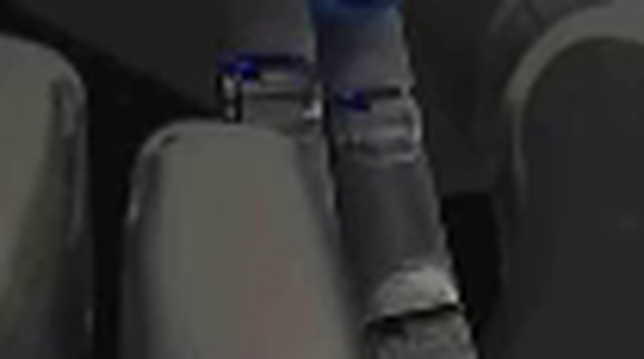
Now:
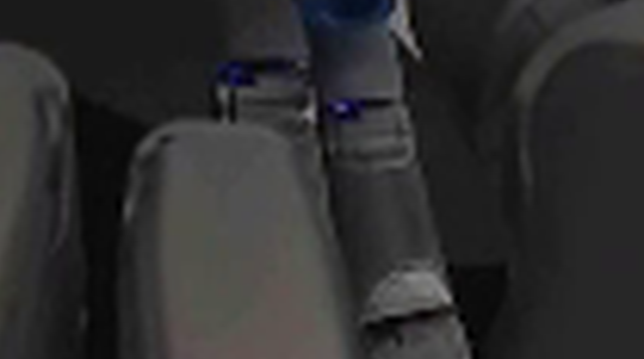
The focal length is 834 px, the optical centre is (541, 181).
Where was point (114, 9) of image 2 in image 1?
out of view
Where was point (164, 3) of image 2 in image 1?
out of view
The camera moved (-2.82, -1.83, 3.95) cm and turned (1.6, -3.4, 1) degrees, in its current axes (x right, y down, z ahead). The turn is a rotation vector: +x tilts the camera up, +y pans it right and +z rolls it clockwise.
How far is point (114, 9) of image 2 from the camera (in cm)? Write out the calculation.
Same point in image 1: out of view, so can't triangulate
Depth ≈ 19.8 cm
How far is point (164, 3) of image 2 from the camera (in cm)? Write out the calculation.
Same point in image 1: out of view, so can't triangulate
Depth ≈ 20.0 cm
